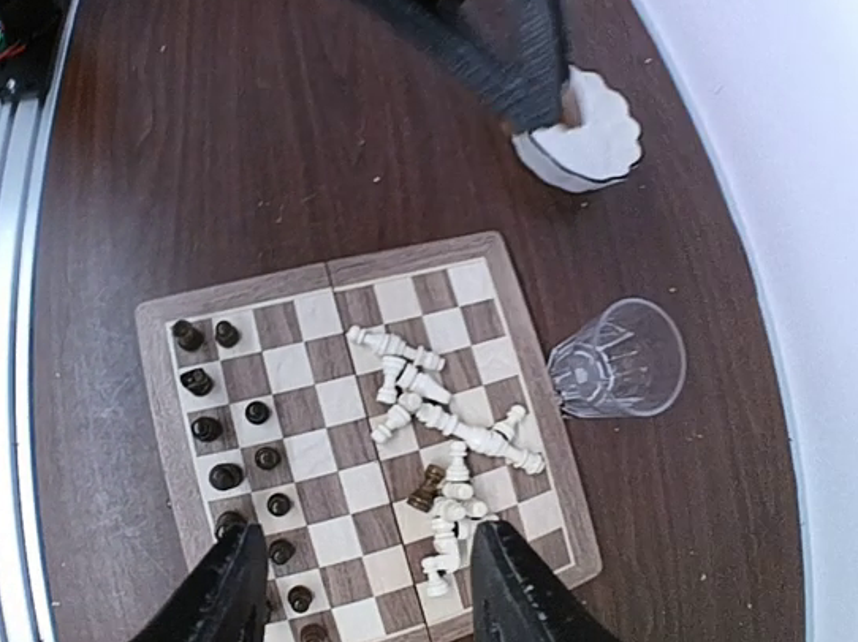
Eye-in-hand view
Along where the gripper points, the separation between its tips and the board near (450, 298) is 29.0 cm.
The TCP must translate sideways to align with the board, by 6.4 cm right.
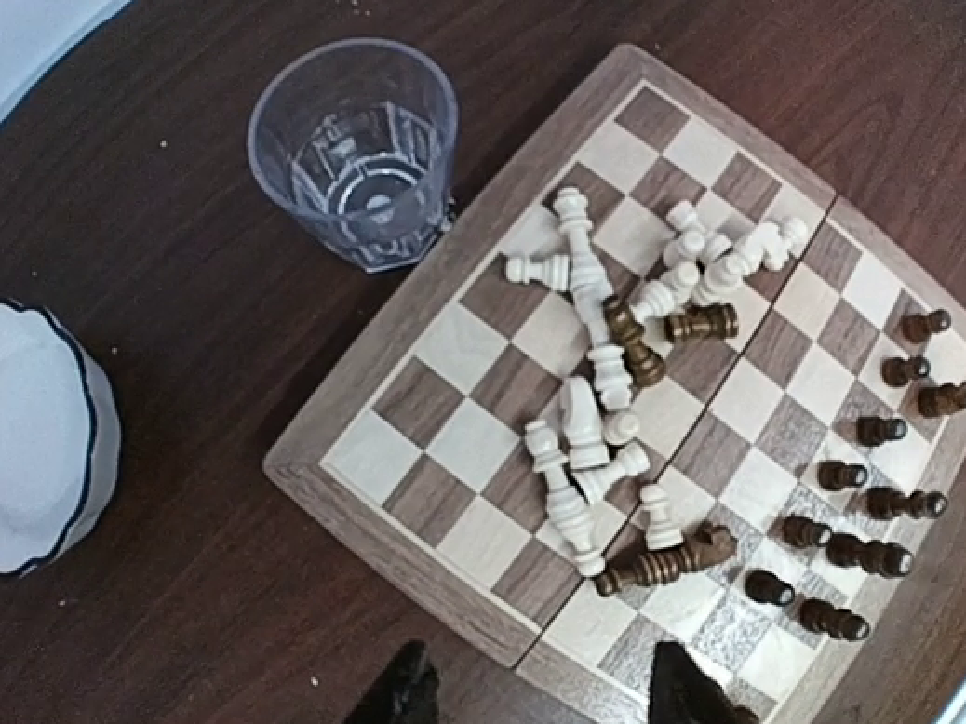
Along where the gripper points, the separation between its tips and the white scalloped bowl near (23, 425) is 15.6 cm.
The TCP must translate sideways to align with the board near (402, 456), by 6.1 cm left.
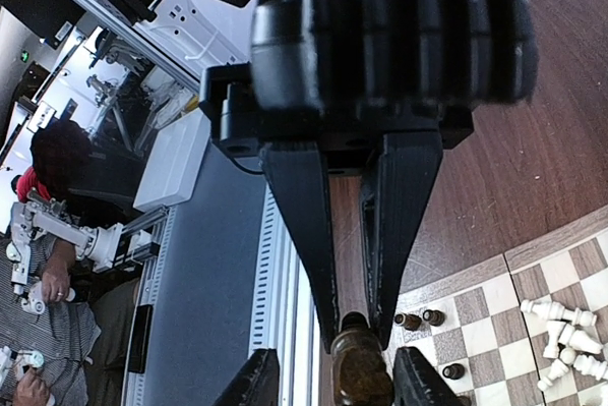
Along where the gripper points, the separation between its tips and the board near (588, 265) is 12.7 cm.
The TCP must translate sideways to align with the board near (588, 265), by 22.3 cm right.
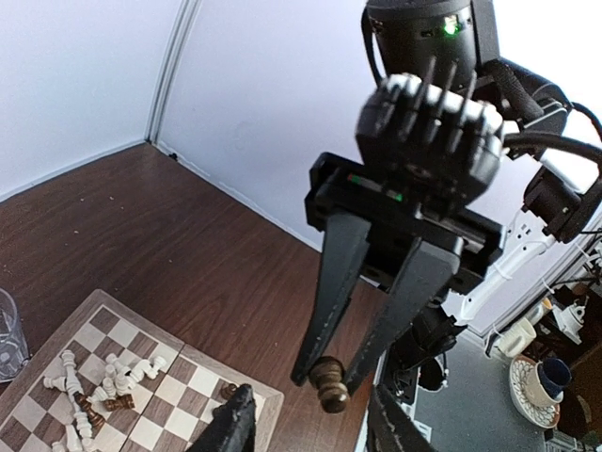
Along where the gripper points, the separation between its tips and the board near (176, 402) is 13.3 cm.
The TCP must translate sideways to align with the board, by 15.2 cm left.
